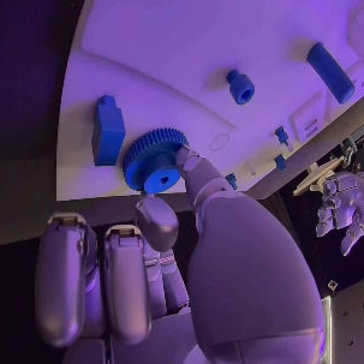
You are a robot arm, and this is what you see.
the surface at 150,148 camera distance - 4.6 inches
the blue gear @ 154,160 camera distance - 5.1 inches
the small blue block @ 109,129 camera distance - 2.9 inches
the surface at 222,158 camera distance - 7.8 inches
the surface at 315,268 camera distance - 74.5 inches
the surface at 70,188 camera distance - 4.8 inches
